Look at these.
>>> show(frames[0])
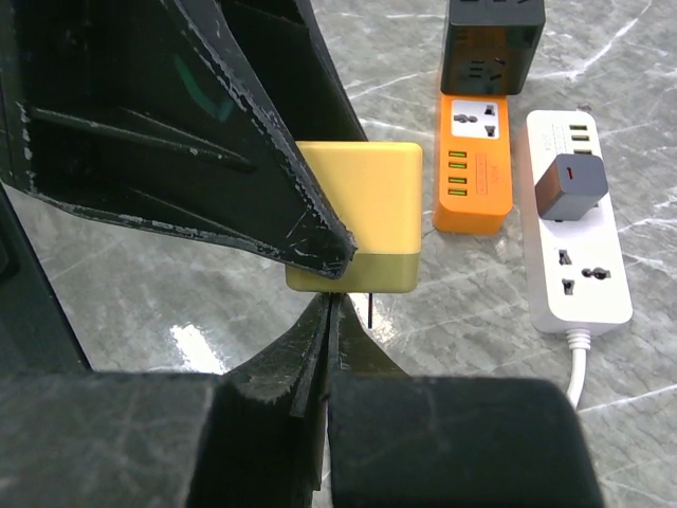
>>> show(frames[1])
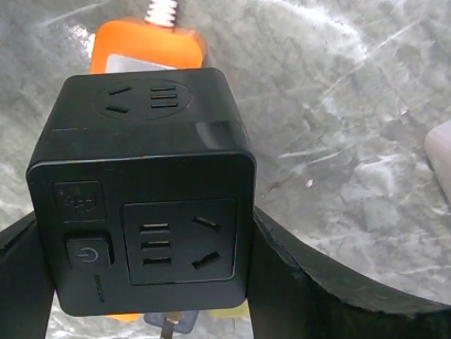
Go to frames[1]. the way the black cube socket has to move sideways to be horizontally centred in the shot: right.
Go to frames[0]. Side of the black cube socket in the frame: right.
